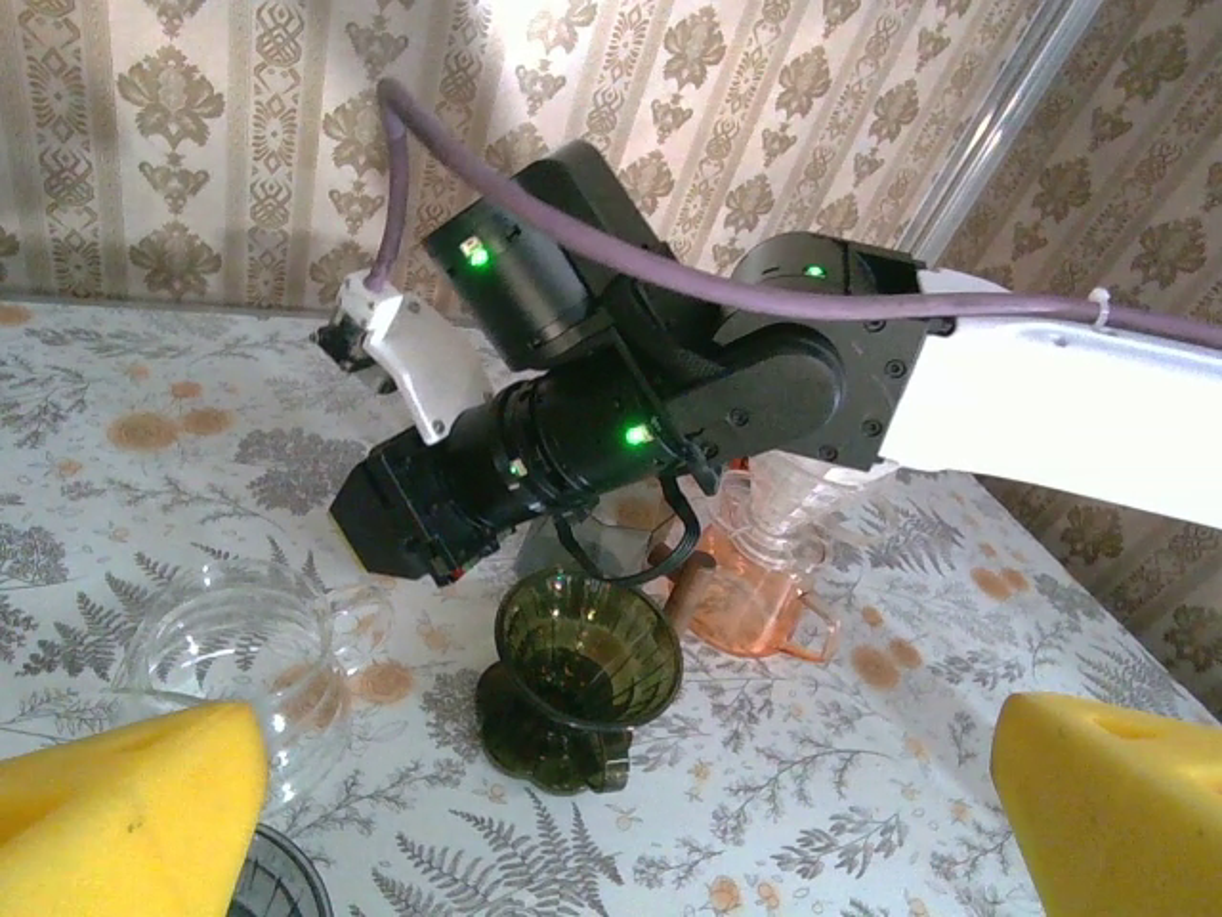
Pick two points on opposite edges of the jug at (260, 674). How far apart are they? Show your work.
Actual size ≈ 12.7 cm
Opposite edges: (141, 621), (348, 714)
Size in pixels = sqrt((348 - 141)^2 + (714 - 621)^2) = 227 px
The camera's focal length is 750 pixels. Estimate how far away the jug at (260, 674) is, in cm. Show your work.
Depth = focal length * actual size / size in pixels = 750 * 12.7 / 227 = 42.0 cm
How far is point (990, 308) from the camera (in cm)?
23.3
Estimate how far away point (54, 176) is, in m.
0.558
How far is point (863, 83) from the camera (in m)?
0.795
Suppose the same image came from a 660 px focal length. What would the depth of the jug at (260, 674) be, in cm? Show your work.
Depth = focal length * actual size / size in pixels = 660 * 12.7 / 227 = 36.9 cm
